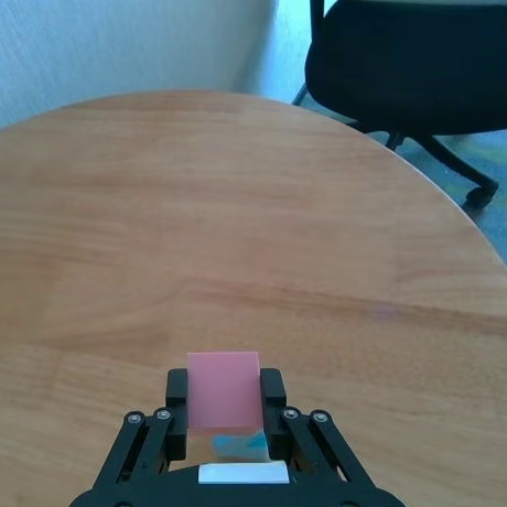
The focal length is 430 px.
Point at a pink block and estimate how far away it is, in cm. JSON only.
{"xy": [223, 379], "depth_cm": 18.0}
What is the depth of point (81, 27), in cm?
59.0
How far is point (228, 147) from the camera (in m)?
0.407
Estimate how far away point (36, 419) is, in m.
0.286
